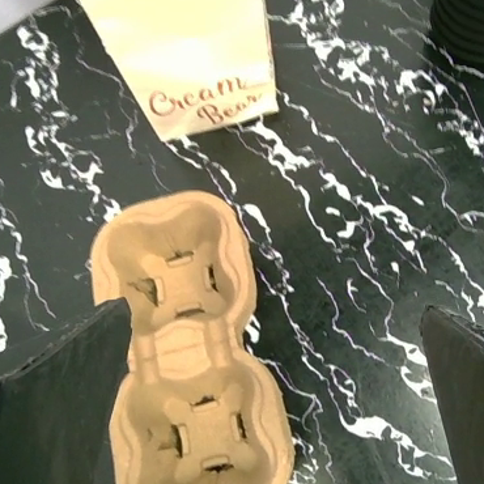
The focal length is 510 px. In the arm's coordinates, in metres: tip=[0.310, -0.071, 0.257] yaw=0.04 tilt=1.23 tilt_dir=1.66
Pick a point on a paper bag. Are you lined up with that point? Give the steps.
Paper bag: pixel (175, 25)
Spot straight below the gripper: (323, 394)
Error right in the picture ≈ -0.086 m
Error up in the picture ≈ 0.225 m
Picture right, in the arm's axes = (cos(yaw), sin(yaw)) = (cos(0.04), sin(0.04)) = (0.999, 0.040)
Picture up, in the arm's axes = (-sin(yaw), cos(yaw)) = (-0.040, 0.999)
Move = error right * picture right + error up * picture up = -0.086 * (0.999, 0.040) + 0.225 * (-0.040, 0.999) = (-0.095, 0.221) m
Target = tip + move = (0.310, -0.071) + (-0.095, 0.221) = (0.215, 0.150) m
Distance to move = sqrt((-0.095)^2 + 0.221^2) = 0.241 m
Lined up (within 0.02 m)? 0.241 >= 0.02, so no
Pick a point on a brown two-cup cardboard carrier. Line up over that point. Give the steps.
Brown two-cup cardboard carrier: pixel (190, 366)
Spot straight below the gripper: (323, 394)
Error right in the picture ≈ -0.079 m
Error up in the picture ≈ 0.009 m
Picture right, in the arm's axes = (cos(yaw), sin(yaw)) = (cos(0.04), sin(0.04)) = (0.999, 0.040)
Picture up, in the arm's axes = (-sin(yaw), cos(yaw)) = (-0.040, 0.999)
Move = error right * picture right + error up * picture up = -0.079 * (0.999, 0.040) + 0.009 * (-0.040, 0.999) = (-0.079, 0.006) m
Target = tip + move = (0.310, -0.071) + (-0.079, 0.006) = (0.231, -0.065) m
Distance to move = sqrt((-0.079)^2 + 0.006^2) = 0.079 m
Already lined up (within 0.02 m)? 0.079 >= 0.02, so no
